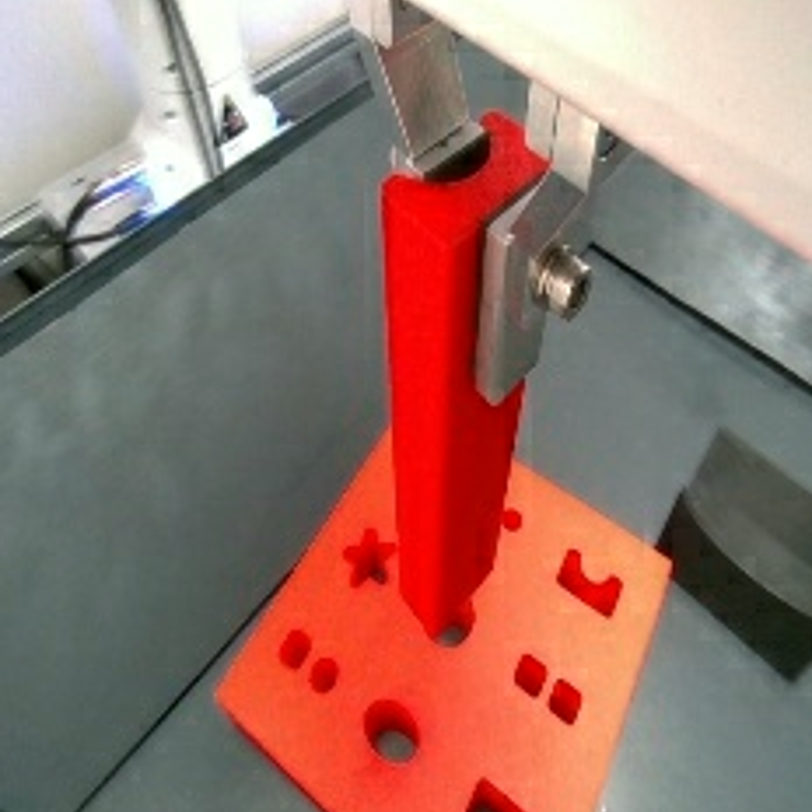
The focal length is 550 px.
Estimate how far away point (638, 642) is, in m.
0.369
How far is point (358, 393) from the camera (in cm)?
47.4
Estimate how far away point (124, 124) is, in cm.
77.6
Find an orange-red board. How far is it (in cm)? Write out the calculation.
Position in the image: (512, 729)
Edge pixels: (294, 568), (607, 767)
Span in pixels = sqrt((607 - 294)**2 + (767 - 568)**2) = 371 px
Actual span ~ 23.1 cm
Distance from the camera = focal length * actual span / span in pixels = 550 * 23.1 / 371 = 34.2 cm
